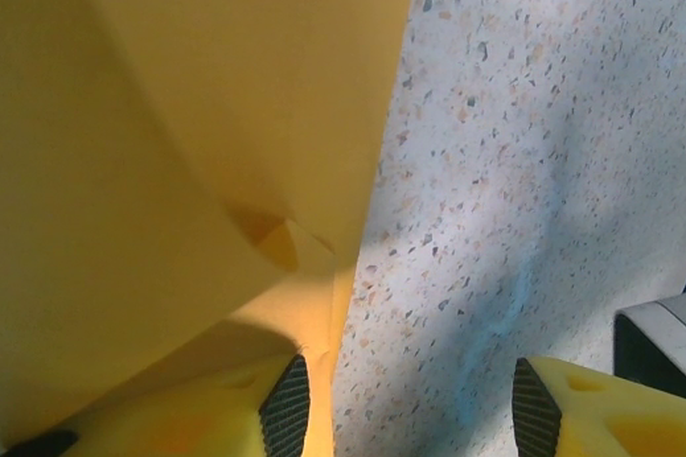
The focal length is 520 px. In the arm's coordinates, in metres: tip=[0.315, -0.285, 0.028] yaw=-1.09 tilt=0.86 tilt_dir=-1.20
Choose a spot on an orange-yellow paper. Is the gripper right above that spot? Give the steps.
Orange-yellow paper: pixel (192, 35)
Spot straight below the gripper: (342, 332)
Error right in the picture ~ -0.018 m
Error up in the picture ~ 0.063 m
Picture right, in the arm's axes = (cos(yaw), sin(yaw)) = (cos(-1.09), sin(-1.09)) = (0.462, -0.887)
Picture up, in the arm's axes = (-sin(yaw), cos(yaw)) = (0.887, 0.462)
Move = error right * picture right + error up * picture up = -0.018 * (0.462, -0.887) + 0.063 * (0.887, 0.462) = (0.048, 0.045) m
New position = tip + move = (0.315, -0.285) + (0.048, 0.045) = (0.363, -0.240) m
Distance to move = sqrt(0.048**2 + 0.045**2) = 0.066 m
Lined up (within 0.02 m)? 0.066 >= 0.02, so no
